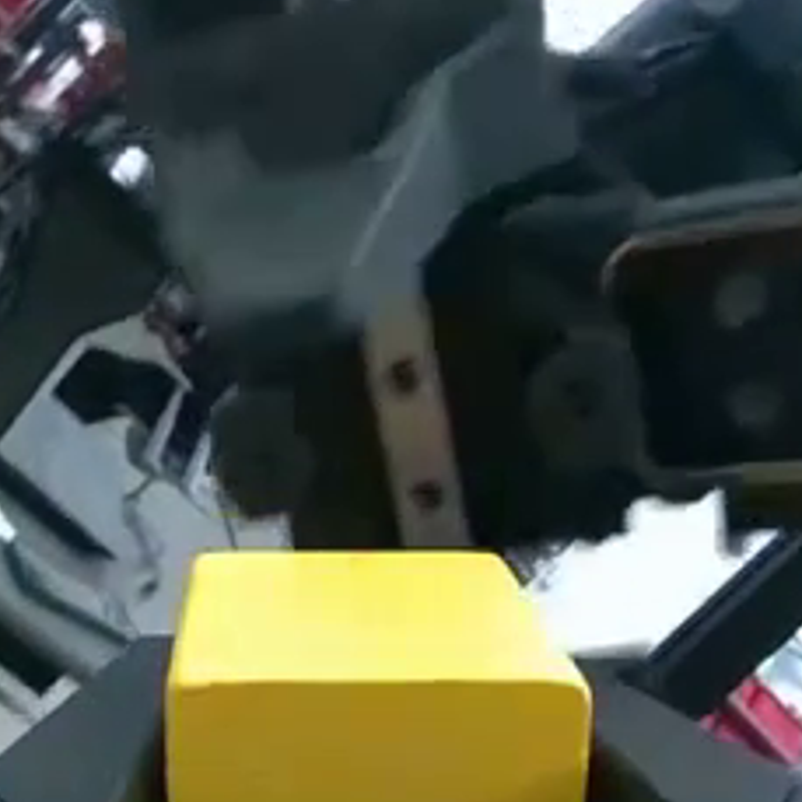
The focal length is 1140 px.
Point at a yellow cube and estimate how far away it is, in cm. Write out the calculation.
Position in the image: (372, 684)
Endpoints: (169, 796), (583, 796)
Size in the image = 583 − 169 = 414 px
Actual size ≈ 2.9 cm
Depth = focal length × actual size ÷ size in the image = 1140 × 2.9 ÷ 414 = 8.0 cm
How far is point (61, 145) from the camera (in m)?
0.503
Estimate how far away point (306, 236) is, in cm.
12.0
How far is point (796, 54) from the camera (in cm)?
21.9
